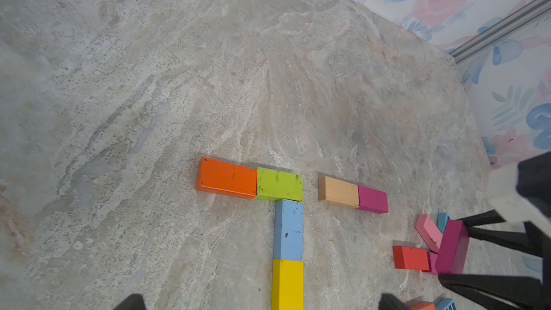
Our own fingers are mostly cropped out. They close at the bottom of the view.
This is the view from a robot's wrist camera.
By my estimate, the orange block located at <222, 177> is 24.4 cm from the camera.
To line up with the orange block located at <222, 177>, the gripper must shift left.
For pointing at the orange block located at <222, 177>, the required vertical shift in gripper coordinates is down.
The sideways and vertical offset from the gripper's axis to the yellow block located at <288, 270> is 2.6 cm right and 11.5 cm down.
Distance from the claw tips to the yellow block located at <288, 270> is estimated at 16.5 cm.
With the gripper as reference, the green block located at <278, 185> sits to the right.
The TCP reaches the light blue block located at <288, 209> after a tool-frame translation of 2.9 cm right, 7.6 cm down and 15.8 cm forward.
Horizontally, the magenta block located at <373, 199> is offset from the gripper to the right.
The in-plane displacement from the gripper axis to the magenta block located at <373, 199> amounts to 15.5 cm right and 10.6 cm down.
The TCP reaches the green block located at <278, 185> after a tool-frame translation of 1.8 cm right, 5.5 cm down and 17.1 cm forward.
